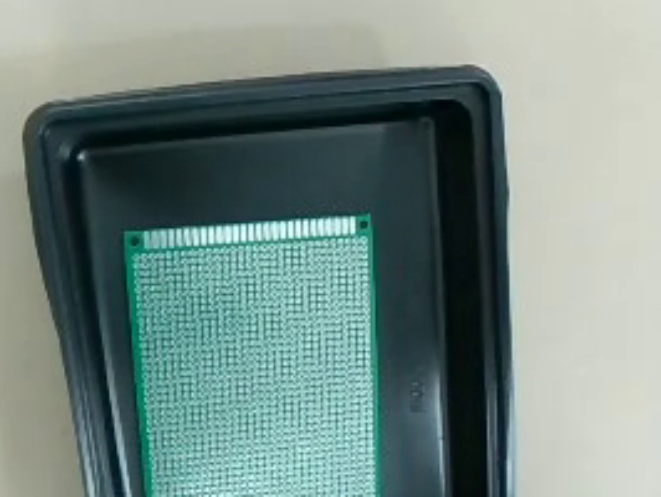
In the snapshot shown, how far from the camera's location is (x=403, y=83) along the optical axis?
25.2cm

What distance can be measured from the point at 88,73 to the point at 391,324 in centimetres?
12.6

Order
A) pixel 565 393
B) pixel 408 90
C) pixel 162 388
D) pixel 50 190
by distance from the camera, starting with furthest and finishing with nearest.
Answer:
pixel 565 393
pixel 162 388
pixel 408 90
pixel 50 190

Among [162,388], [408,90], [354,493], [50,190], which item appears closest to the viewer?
[50,190]

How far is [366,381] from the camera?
0.294 m

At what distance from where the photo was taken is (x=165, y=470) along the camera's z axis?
0.279 meters

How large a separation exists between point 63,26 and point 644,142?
0.208 meters

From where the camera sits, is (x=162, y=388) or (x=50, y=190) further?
(x=162, y=388)

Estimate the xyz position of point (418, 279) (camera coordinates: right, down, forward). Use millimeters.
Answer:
(29, 10, 295)

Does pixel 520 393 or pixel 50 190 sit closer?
pixel 50 190

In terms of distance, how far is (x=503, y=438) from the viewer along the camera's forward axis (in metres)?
0.279

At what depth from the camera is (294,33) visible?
28.0 cm

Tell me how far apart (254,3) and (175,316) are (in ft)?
0.334

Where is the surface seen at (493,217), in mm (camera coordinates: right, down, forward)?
(49, -10, 266)

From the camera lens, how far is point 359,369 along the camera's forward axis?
0.292 m

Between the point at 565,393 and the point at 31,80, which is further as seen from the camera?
the point at 565,393

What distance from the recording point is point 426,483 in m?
0.303

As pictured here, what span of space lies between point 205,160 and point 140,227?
0.093 feet

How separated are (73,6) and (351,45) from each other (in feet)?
0.291

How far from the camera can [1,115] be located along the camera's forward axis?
0.844ft

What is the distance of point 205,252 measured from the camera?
0.900ft

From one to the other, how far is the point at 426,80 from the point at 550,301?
0.335 ft

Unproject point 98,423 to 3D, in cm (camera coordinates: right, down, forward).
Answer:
(-6.6, 5.0, 24.7)
